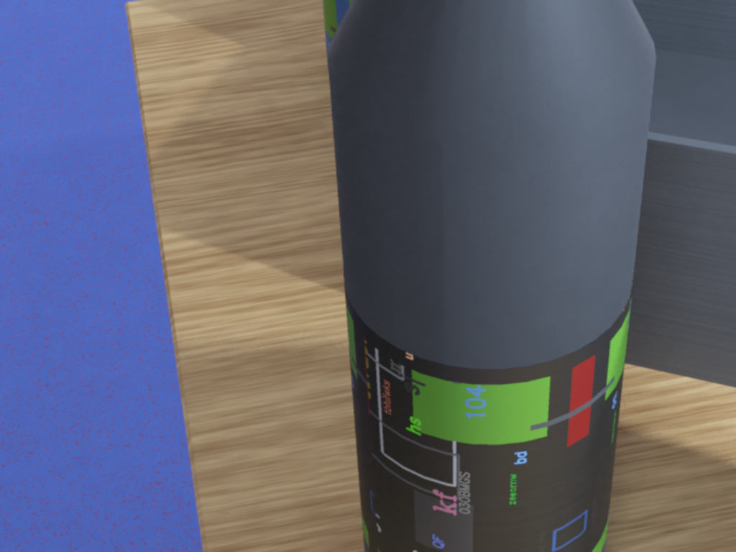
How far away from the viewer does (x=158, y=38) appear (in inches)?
33.09

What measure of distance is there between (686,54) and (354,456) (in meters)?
0.350

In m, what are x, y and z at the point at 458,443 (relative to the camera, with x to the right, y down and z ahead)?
(0.027, 0.050, 0.416)

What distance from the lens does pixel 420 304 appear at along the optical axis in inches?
15.17

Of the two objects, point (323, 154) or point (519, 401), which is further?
point (323, 154)

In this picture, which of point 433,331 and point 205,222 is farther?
point 205,222

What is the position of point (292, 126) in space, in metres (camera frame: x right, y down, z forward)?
(-0.041, -0.082, 0.763)

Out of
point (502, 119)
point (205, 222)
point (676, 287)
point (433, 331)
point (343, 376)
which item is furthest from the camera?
point (205, 222)

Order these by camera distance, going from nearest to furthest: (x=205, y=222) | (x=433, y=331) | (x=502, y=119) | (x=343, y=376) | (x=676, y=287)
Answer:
(x=502, y=119), (x=433, y=331), (x=676, y=287), (x=343, y=376), (x=205, y=222)

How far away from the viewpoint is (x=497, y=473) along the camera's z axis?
42.3cm

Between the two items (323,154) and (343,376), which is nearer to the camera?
(343,376)

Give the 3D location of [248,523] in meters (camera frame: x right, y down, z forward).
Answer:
(-0.048, 0.098, 0.554)

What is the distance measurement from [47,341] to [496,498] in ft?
4.489

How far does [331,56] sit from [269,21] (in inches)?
19.21

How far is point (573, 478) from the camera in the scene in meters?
0.436

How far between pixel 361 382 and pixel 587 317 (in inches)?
3.09

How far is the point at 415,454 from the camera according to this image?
16.84 inches

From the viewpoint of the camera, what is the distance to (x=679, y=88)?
2.524 ft

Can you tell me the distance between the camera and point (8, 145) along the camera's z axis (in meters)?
2.053

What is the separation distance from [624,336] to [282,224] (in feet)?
0.995

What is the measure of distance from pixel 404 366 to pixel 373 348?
0.013 meters

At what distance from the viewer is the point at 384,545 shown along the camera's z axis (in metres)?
0.474

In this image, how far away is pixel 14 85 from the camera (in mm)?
2176
